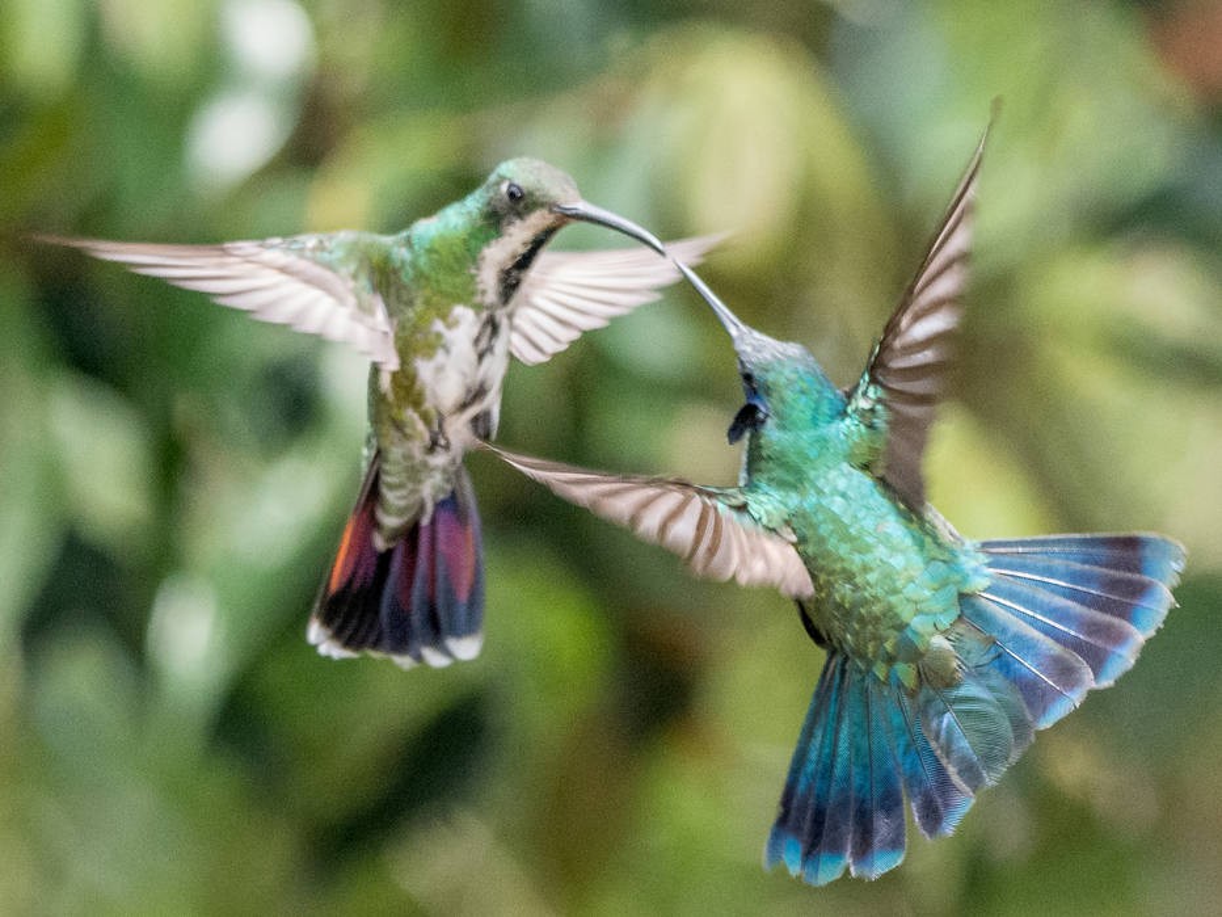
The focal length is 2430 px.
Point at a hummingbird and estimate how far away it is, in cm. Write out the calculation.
Pixel: (888, 579)
Endpoints: (689, 269), (977, 789)
Size in pixels = √((977 - 689)² + (789 - 269)²) = 594 px
Actual size ≈ 12.0 cm
Distance from the camera = focal length × actual size / size in pixels = 2430 × 12.0 / 594 = 49.1 cm
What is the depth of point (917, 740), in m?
0.497
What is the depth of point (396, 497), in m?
0.496
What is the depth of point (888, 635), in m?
0.509
